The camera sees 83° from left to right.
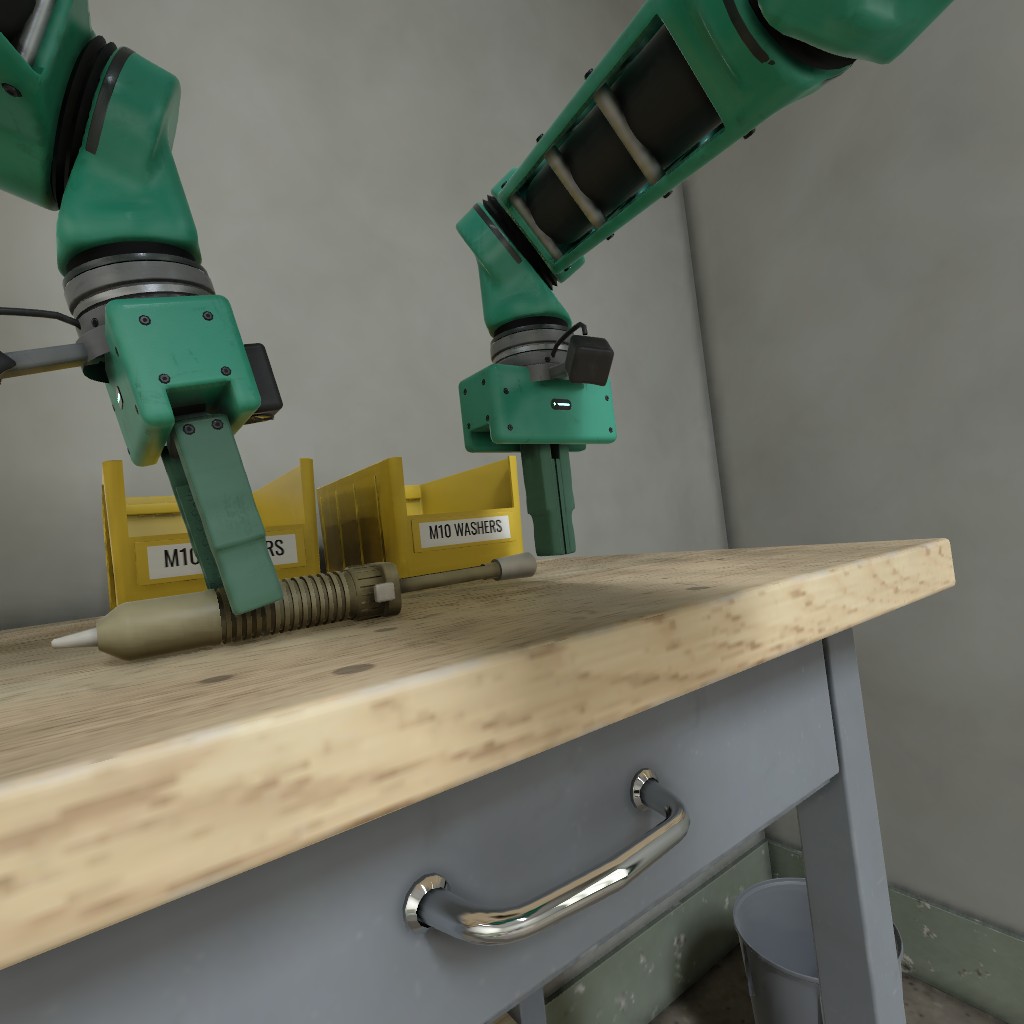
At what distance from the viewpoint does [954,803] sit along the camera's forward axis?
3.431 feet

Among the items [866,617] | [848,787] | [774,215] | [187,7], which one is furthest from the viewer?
[774,215]

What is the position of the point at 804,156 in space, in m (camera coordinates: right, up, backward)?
(0.605, 0.735, -1.182)

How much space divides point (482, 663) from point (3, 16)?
287mm

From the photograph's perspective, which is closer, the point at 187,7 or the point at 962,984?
the point at 187,7

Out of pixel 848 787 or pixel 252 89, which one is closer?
pixel 848 787

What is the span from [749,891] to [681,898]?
0.21 metres

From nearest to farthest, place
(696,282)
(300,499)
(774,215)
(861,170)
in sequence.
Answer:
(300,499), (861,170), (774,215), (696,282)

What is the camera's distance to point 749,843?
132.1 centimetres

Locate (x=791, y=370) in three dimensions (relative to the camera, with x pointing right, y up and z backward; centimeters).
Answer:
(60.3, 30.5, -123.4)

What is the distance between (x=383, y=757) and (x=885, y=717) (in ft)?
4.20

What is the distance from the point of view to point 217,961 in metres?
0.18

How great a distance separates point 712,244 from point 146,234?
1379mm

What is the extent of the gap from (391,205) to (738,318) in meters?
0.82

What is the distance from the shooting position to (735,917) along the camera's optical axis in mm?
955

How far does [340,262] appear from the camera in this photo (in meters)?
0.88

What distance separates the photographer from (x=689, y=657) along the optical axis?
0.815ft

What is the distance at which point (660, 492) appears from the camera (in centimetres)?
126.1

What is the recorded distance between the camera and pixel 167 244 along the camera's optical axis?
0.27 meters

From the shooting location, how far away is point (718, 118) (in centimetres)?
24.8

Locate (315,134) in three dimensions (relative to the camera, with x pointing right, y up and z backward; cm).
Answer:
(-30.1, 57.8, -87.6)

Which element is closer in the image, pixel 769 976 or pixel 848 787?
pixel 848 787

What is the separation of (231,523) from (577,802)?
0.689ft
